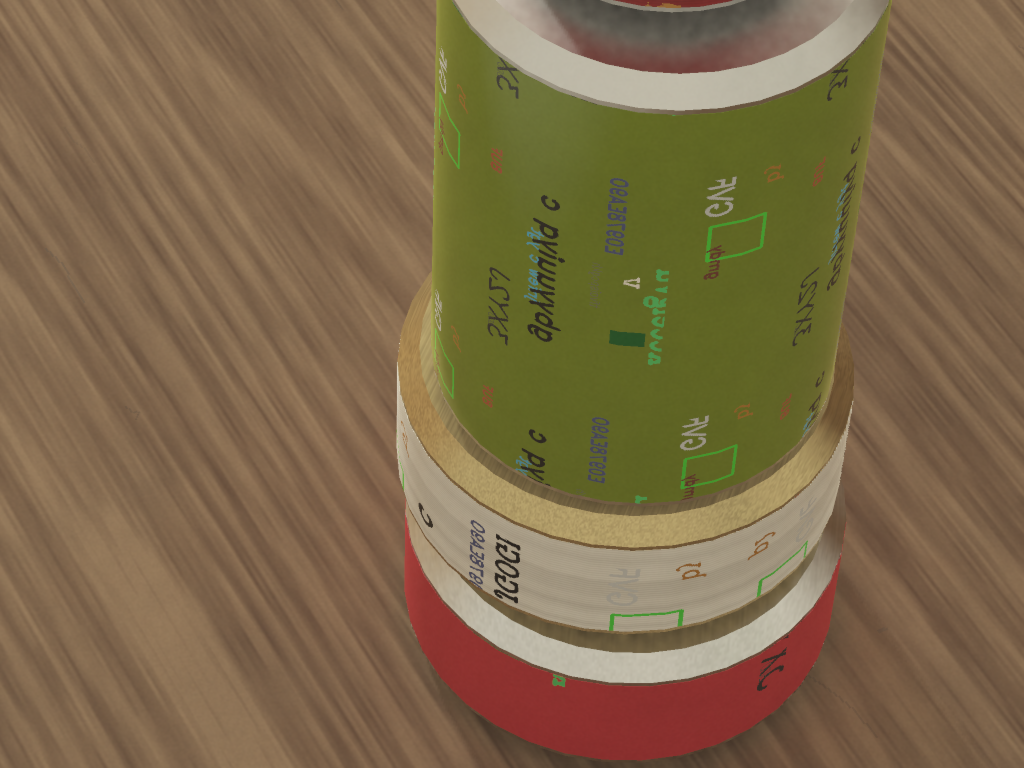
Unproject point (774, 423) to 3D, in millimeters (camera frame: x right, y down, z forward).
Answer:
(46, 7, 626)

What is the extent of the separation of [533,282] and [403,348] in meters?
0.073

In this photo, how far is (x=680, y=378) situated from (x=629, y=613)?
0.211 feet

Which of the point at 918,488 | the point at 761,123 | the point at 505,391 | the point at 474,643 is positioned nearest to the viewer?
the point at 761,123

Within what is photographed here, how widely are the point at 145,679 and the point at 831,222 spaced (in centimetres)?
18.1

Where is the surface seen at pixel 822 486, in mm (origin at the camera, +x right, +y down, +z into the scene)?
(57, 19, 654)

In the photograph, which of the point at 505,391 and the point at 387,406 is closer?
the point at 505,391

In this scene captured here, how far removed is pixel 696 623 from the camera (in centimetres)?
65.7

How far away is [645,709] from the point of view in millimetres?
665

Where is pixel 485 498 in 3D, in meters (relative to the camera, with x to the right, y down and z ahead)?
(-0.005, 0.021, 0.640)

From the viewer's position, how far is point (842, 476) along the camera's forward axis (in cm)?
73.0

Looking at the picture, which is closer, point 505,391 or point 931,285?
point 505,391

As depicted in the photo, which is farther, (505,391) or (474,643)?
(474,643)

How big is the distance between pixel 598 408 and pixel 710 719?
90mm

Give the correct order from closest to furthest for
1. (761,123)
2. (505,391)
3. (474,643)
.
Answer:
(761,123) < (505,391) < (474,643)

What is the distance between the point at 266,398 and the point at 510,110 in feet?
0.610

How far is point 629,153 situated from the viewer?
22.03 inches

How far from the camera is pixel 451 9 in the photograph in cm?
56.8

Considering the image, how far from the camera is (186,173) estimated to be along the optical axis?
2.549ft

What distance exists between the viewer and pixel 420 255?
0.764 m

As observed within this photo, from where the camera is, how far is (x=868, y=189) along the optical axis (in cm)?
78.0

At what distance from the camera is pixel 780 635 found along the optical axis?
666 mm

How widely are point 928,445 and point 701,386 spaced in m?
0.141
